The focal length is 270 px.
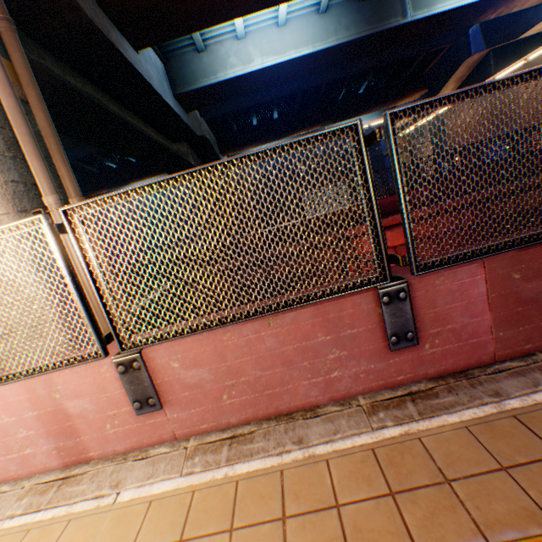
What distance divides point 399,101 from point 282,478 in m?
28.2

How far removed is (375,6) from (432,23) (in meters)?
2.86

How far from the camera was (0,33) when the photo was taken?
4.02m

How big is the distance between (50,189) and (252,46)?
11.5 meters

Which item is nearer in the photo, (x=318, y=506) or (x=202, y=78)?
(x=318, y=506)

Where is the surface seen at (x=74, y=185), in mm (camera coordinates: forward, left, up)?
(4488, 3261, 1410)

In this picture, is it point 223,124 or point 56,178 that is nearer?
point 56,178

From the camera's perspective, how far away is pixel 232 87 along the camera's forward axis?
497 inches

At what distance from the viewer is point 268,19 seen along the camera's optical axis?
1102 cm

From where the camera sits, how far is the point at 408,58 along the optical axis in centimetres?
1925

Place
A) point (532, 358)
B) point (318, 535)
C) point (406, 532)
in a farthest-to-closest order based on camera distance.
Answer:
point (532, 358)
point (318, 535)
point (406, 532)

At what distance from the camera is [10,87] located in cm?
373

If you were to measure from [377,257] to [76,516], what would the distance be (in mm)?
3102

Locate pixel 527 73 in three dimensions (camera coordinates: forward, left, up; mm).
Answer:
(1798, -1700, 1312)

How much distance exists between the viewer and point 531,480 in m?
1.55

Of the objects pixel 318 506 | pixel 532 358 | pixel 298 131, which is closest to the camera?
pixel 318 506

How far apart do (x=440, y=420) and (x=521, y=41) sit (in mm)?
23410

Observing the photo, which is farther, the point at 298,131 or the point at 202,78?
the point at 298,131

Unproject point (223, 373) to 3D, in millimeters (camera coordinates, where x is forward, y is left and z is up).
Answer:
(2439, 431, -926)

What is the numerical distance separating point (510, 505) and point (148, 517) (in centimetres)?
229

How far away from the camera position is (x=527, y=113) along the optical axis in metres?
21.2

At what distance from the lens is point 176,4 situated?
732 cm

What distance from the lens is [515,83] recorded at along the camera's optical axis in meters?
1.82
